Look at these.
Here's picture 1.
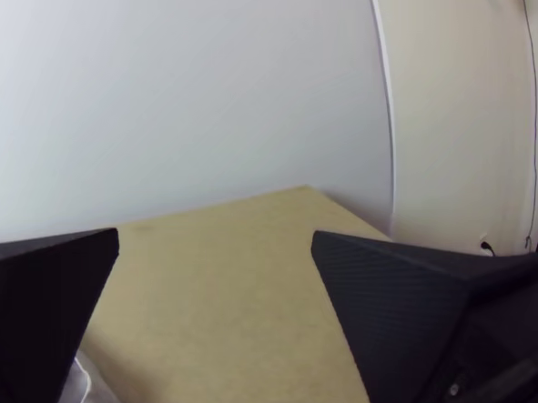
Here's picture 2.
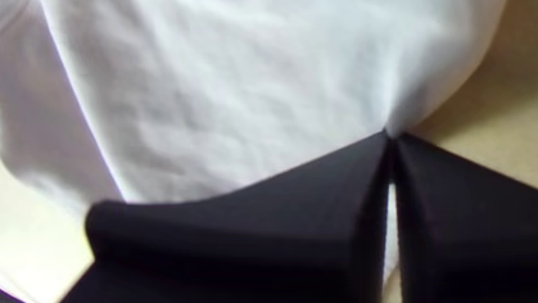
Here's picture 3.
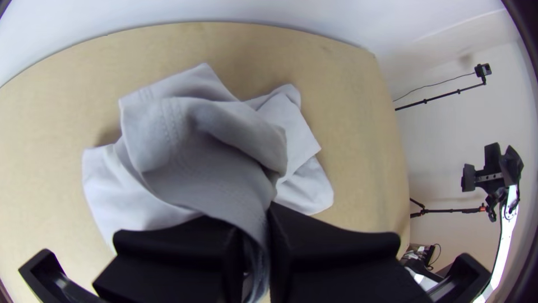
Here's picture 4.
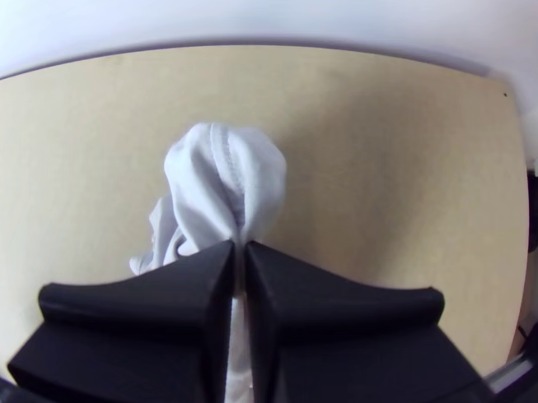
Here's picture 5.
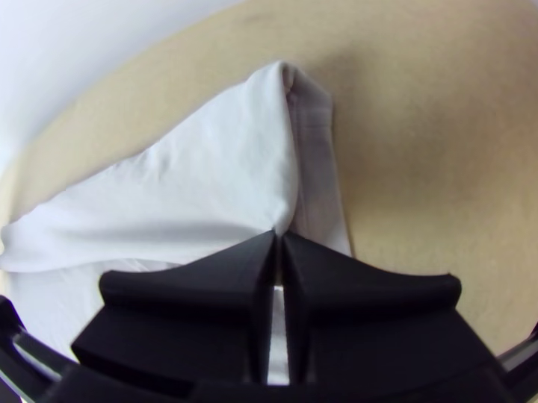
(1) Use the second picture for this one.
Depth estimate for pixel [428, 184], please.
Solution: 2.6 inches
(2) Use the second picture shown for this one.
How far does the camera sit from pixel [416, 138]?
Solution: 3.9 inches
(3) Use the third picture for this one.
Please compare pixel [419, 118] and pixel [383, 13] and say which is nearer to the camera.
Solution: pixel [383, 13]
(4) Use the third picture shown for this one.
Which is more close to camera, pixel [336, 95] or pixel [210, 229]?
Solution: pixel [210, 229]
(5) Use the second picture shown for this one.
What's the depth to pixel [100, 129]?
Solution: 5.6 inches
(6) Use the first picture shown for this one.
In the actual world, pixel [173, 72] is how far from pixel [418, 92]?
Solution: 23.7 inches
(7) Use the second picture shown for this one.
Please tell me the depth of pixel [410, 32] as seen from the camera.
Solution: 3.4 inches
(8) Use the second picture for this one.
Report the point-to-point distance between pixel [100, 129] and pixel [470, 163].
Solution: 4.5 inches
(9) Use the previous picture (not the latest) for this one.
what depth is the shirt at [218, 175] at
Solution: 4.4 inches
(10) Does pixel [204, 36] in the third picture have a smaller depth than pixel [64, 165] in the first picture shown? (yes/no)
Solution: yes
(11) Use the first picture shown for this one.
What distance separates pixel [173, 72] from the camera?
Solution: 20.2 inches
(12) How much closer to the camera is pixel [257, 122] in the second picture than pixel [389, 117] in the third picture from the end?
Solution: 15.2 inches
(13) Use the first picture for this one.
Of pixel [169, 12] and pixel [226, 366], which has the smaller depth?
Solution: pixel [226, 366]
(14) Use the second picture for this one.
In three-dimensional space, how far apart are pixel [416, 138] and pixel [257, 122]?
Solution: 1.7 inches
